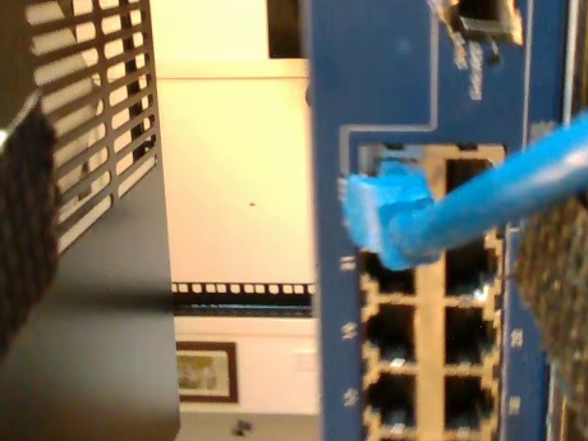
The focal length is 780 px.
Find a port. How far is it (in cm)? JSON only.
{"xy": [469, 405], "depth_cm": 20.6}
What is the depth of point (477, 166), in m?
0.180
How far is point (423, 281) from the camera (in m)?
0.191
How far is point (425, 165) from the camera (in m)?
0.180
